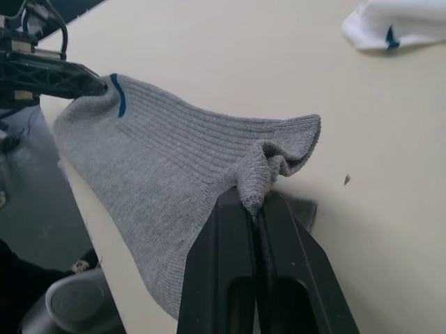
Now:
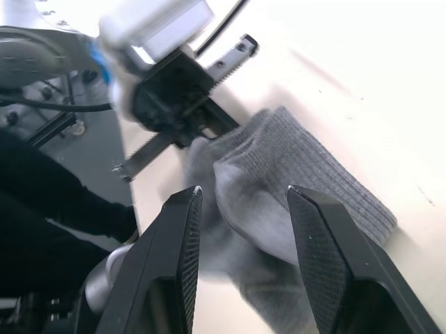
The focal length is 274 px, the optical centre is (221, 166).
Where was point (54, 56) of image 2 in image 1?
out of view
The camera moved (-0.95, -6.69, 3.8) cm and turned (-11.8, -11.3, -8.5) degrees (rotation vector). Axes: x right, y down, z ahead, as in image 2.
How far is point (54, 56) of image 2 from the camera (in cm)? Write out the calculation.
In image 1: out of view, so can't triangulate
Depth ~ 19.4 cm
